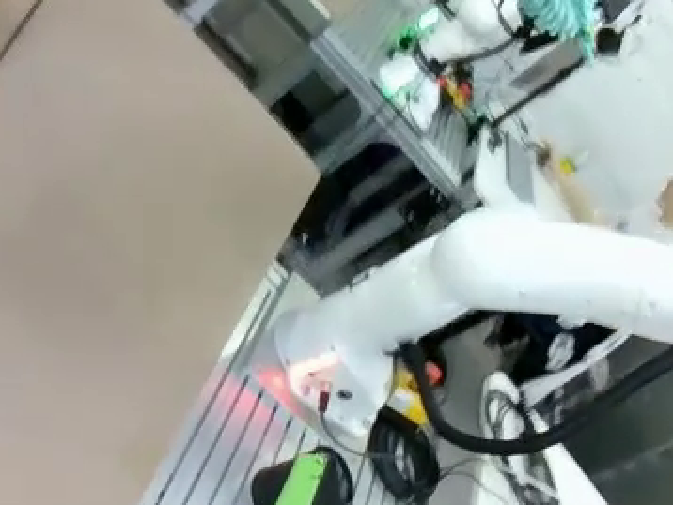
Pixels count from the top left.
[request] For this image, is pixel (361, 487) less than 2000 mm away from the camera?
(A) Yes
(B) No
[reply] (A)
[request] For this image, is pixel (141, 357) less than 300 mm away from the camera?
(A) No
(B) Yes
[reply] (A)
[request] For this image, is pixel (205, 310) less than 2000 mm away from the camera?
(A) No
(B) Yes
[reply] (B)
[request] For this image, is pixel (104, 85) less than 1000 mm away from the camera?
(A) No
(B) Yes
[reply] (B)
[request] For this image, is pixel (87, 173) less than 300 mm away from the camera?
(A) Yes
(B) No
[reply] (B)
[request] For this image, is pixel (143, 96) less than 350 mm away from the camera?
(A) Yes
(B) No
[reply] (B)
